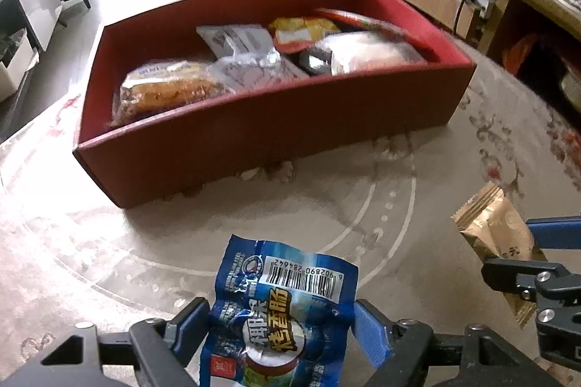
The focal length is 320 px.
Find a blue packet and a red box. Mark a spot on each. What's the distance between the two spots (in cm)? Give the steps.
Blue packet: at (283, 308), depth ~ 13.8 cm
Red box: at (168, 153), depth ~ 18.1 cm
Difference in the image plane ~ 10.5 cm
Depth difference = 18.1 - 13.8 = 4.3 cm
Distance = sqrt(difference in the image plane**2 + depth difference**2) = sqrt(10.5**2 + 4.3**2) = 11.3 cm
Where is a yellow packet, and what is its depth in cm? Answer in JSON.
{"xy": [489, 221], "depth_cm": 14.6}
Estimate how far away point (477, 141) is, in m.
0.236
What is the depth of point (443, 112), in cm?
22.5
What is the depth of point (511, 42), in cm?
34.2
